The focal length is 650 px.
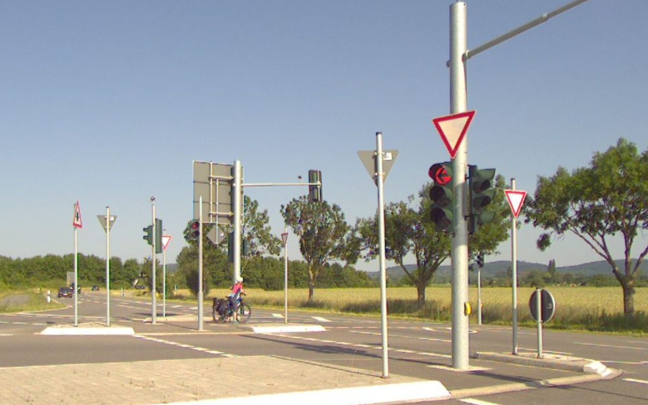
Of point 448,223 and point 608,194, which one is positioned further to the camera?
point 608,194

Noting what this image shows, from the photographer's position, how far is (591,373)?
1087cm

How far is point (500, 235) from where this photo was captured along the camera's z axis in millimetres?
44166

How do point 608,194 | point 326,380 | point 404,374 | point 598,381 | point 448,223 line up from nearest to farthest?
point 326,380 → point 404,374 → point 598,381 → point 448,223 → point 608,194

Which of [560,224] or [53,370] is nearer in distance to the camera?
[53,370]

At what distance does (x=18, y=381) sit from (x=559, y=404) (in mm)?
6389

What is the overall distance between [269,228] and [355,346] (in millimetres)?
60368

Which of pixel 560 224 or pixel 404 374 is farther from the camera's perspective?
pixel 560 224

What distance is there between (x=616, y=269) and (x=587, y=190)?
15.3 feet

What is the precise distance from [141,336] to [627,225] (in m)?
29.4

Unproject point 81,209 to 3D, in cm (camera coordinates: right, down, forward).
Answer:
(-665, 12, 1712)

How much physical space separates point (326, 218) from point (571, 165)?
75.0 feet

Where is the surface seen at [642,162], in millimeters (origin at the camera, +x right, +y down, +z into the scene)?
(15252, -1727, 34948)

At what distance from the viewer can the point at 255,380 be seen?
25.4ft

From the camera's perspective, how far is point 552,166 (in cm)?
3864

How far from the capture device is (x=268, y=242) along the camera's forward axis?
73444 millimetres

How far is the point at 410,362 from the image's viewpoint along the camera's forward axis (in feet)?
36.3

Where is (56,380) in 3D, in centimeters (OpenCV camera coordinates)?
(-315, 201, 715)

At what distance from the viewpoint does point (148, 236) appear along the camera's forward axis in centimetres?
2166

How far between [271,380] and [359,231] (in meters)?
43.5

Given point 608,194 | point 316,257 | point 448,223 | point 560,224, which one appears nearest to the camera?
point 448,223

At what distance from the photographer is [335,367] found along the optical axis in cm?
925

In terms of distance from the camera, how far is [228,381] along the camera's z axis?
761cm
